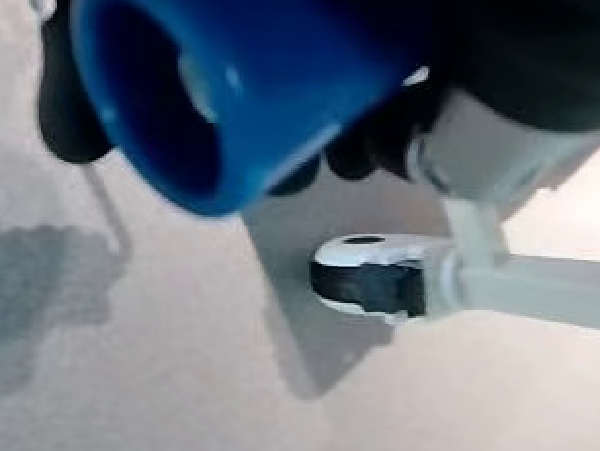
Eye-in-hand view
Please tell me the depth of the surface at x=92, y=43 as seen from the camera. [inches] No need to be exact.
4
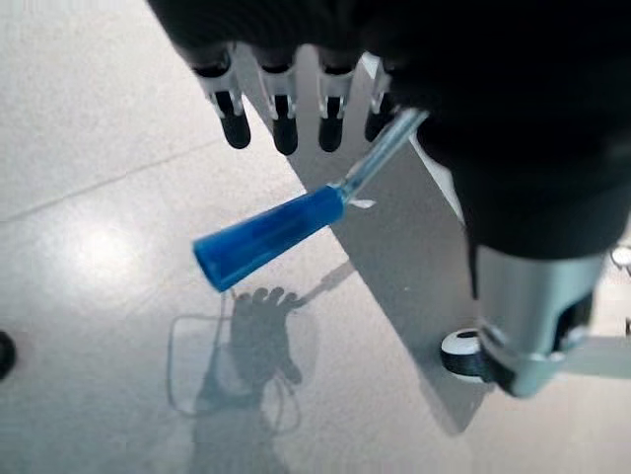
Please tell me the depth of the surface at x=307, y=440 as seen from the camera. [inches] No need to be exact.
16
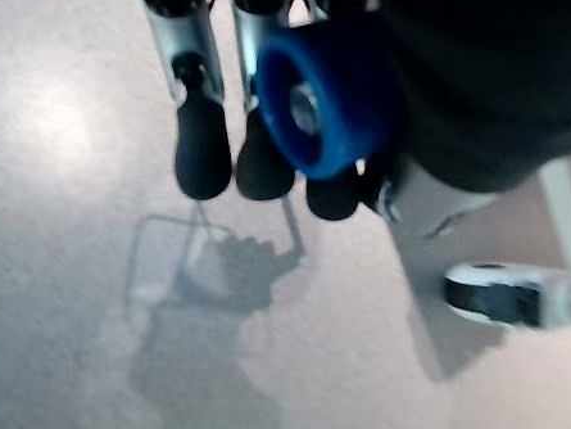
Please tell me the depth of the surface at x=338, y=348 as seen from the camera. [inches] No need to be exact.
18
